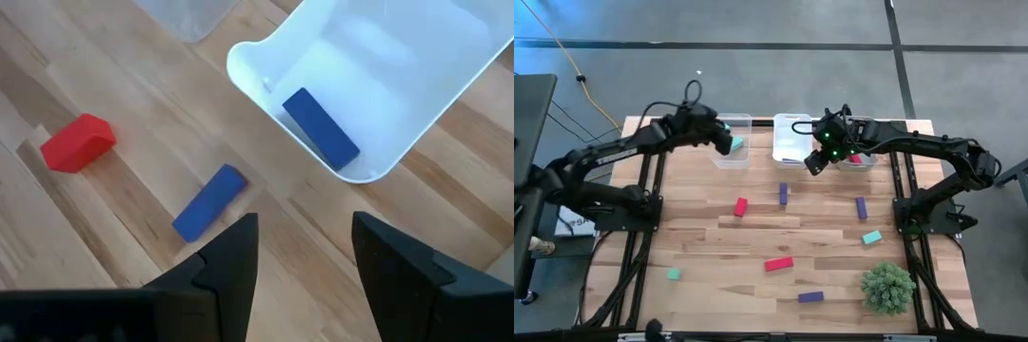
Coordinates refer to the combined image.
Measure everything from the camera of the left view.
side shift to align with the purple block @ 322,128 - 0.025 meters to the right
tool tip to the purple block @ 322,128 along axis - 0.161 meters
